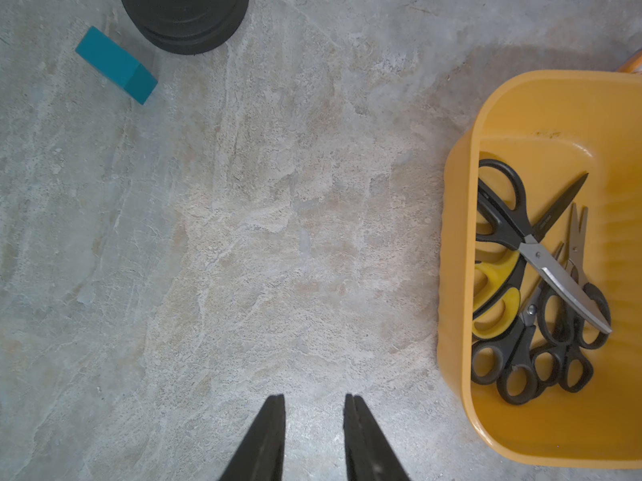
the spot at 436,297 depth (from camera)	0.238 metres
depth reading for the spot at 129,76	0.217 metres
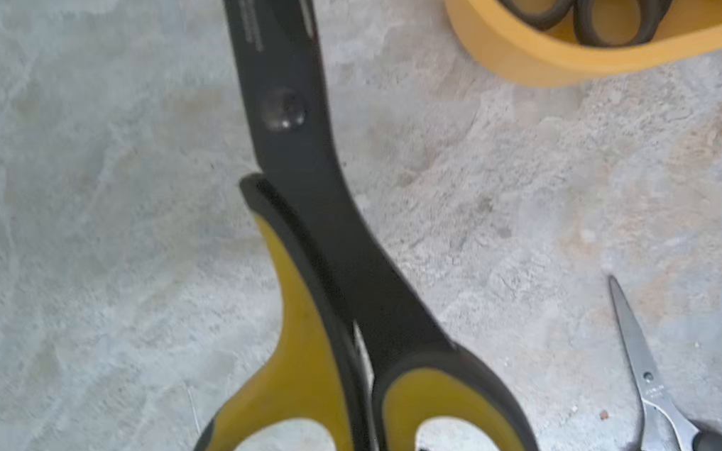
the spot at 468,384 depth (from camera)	0.093 metres
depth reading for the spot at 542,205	0.190 metres
